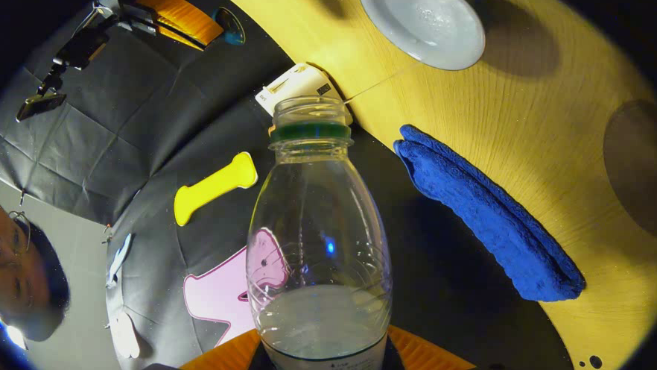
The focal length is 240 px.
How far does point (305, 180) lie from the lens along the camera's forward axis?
0.088 meters

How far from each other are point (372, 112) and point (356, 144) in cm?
13.2

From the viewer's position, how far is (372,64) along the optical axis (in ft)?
0.935

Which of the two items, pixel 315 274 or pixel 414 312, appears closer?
pixel 315 274

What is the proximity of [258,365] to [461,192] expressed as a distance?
0.320m

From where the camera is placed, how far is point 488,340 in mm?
233

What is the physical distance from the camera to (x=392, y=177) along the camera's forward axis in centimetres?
48.3

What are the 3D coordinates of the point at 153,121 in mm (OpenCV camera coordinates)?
(-441, -202, 476)

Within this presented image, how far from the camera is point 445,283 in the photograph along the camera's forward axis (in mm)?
324

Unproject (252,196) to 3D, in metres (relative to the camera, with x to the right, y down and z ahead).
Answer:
(-0.185, 0.028, 0.566)

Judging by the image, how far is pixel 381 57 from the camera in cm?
24.8

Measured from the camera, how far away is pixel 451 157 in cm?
27.7

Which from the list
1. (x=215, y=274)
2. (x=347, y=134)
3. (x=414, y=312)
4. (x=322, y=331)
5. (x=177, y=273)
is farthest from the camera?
(x=177, y=273)

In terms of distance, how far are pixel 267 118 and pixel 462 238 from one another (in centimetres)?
66.3

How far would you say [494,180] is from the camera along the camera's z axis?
8.87 inches

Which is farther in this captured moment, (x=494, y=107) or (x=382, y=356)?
(x=494, y=107)

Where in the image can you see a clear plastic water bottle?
(320, 256)

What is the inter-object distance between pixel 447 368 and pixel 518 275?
0.940 ft
